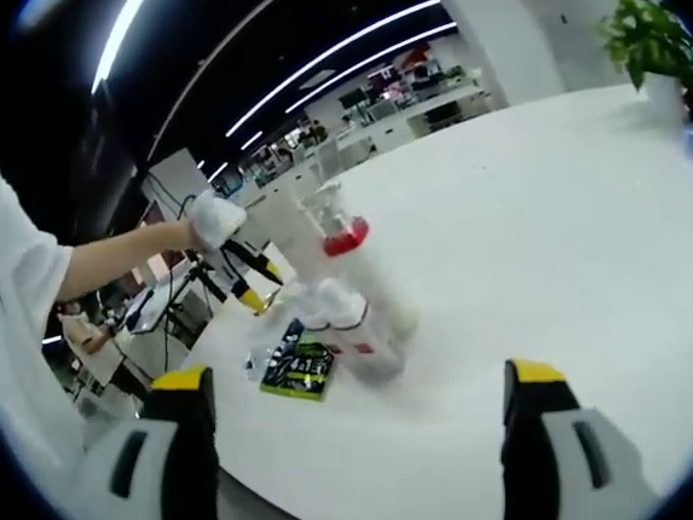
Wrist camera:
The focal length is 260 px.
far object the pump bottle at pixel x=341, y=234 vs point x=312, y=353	Point x=312, y=353.
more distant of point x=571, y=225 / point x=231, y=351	Point x=231, y=351.
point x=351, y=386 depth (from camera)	23.9 centimeters.
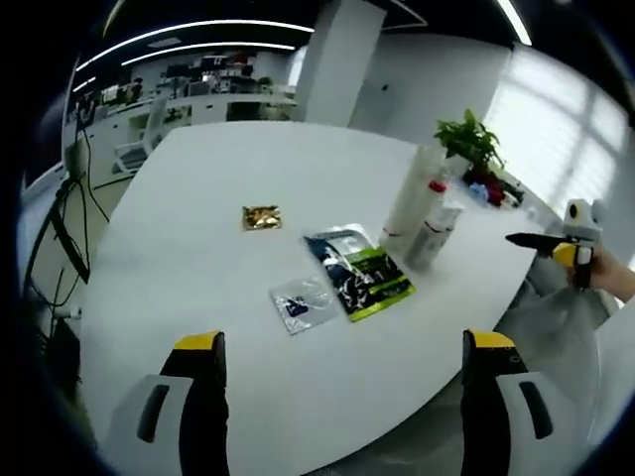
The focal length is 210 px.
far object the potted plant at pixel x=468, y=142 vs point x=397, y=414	The potted plant at pixel x=468, y=142.
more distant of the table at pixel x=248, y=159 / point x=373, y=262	The table at pixel x=248, y=159.
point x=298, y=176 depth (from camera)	47.5 centimeters.
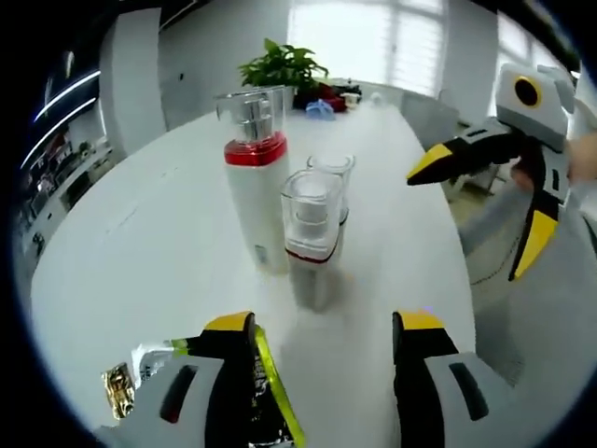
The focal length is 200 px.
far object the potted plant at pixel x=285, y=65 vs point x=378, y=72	Point x=378, y=72.
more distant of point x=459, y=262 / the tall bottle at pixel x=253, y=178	Point x=459, y=262.
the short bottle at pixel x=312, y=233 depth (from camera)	10.2 centimeters.
